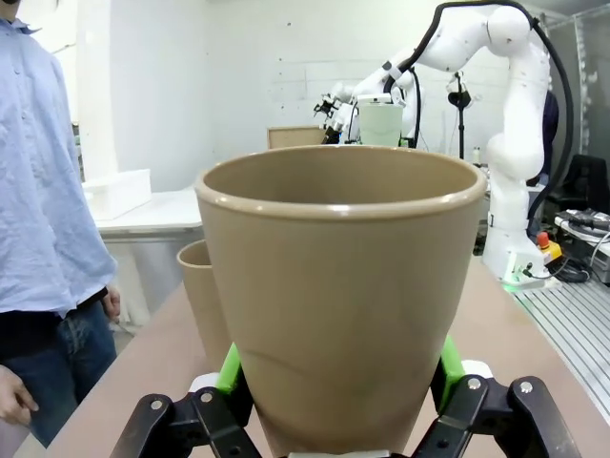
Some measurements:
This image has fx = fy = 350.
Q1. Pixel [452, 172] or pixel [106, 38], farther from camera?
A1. pixel [106, 38]

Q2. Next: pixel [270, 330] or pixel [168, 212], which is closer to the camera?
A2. pixel [270, 330]

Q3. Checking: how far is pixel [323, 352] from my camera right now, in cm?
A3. 7.2

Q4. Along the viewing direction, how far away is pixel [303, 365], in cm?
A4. 7.5

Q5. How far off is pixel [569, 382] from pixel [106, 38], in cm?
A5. 220.5

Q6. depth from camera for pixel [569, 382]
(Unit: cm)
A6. 29.9

